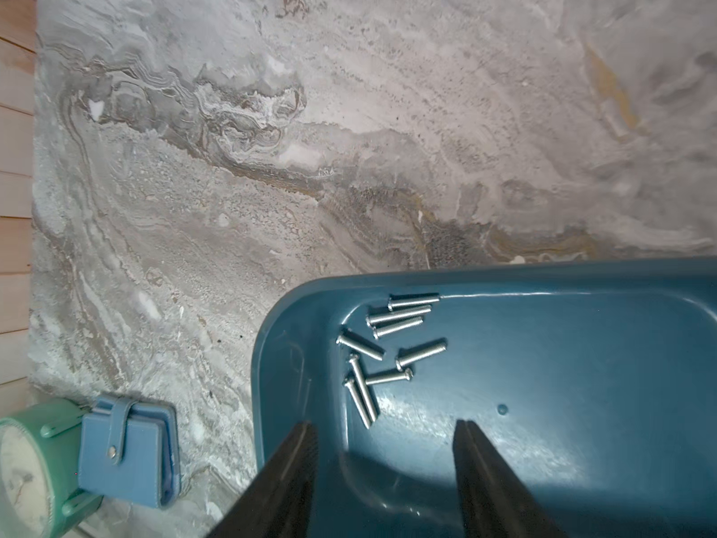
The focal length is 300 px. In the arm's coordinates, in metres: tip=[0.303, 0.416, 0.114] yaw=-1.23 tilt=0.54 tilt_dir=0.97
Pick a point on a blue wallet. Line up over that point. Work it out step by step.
Blue wallet: at (123, 458)
Spot straight below the gripper: (442, 348)
Gap right in the picture ≈ -0.285 m
Gap up in the picture ≈ -0.123 m
Picture right, in the arm's axes = (cos(yaw), sin(yaw)) = (cos(-1.23), sin(-1.23)) = (0.334, -0.942)
Picture up, in the arm's axes = (-sin(yaw), cos(yaw)) = (0.942, 0.334)
Move = gap right × picture right + gap up × picture up = -0.285 × (0.334, -0.942) + (-0.123) × (0.942, 0.334) = (-0.211, 0.227) m
New position = tip + move = (0.303, 0.416) + (-0.211, 0.227) = (0.092, 0.643) m
Length of the move = √((-0.211)² + 0.227²) = 0.310 m
Lined up before the move (within 0.02 m)? 0.310 ≥ 0.02, so no
